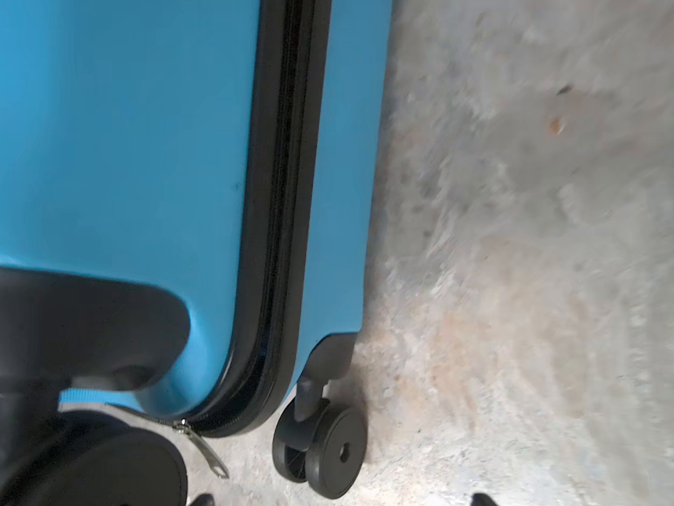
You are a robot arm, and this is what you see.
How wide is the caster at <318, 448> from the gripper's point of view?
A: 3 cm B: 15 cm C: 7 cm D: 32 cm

C

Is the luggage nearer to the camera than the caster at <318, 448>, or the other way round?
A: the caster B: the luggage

B

